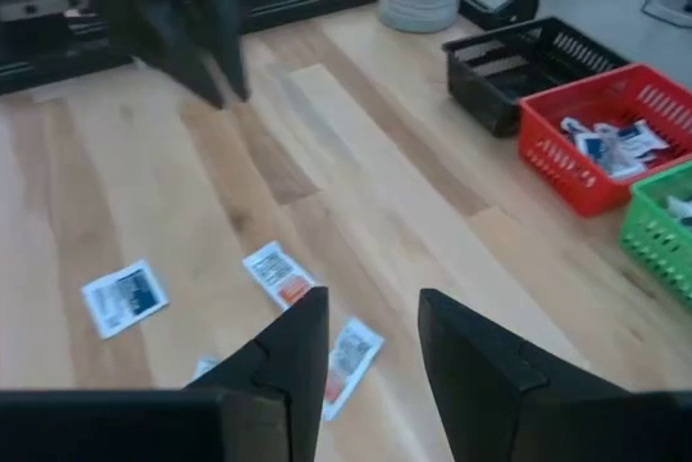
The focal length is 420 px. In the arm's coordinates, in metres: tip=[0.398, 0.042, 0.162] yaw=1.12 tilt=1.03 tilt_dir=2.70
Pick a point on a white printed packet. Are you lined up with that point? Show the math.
White printed packet: pixel (124, 295)
Going straight down, the gripper lands at: (356, 447)
Error right in the picture ≈ -0.169 m
Error up in the picture ≈ 0.098 m
Picture right, in the arm's axes = (cos(yaw), sin(yaw)) = (cos(1.12), sin(1.12)) = (0.436, 0.900)
Picture up, in the arm's axes = (-sin(yaw), cos(yaw)) = (-0.900, 0.436)
Move = error right · picture right + error up · picture up = -0.169 · (0.436, 0.900) + 0.098 · (-0.900, 0.436) = (-0.162, -0.109) m
New position = tip + move = (0.398, 0.042) + (-0.162, -0.109) = (0.236, -0.067) m
Distance to move = √((-0.162)² + (-0.109)²) = 0.195 m
Lined up (within 0.02 m)? 0.195 ≥ 0.02, so no
